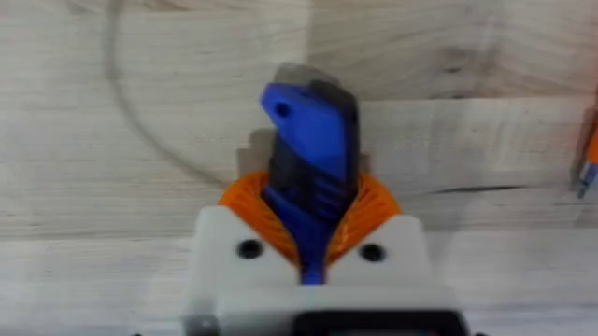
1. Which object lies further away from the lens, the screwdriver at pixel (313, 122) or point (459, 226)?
Point (459, 226) is more distant.
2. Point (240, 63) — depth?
Its depth is about 17.4 cm.
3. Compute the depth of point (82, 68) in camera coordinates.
17.4 cm, roughly.
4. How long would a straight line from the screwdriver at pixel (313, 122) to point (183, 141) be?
They're about 7.9 cm apart.
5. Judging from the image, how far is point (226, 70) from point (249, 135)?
My estimate is 3.8 cm.
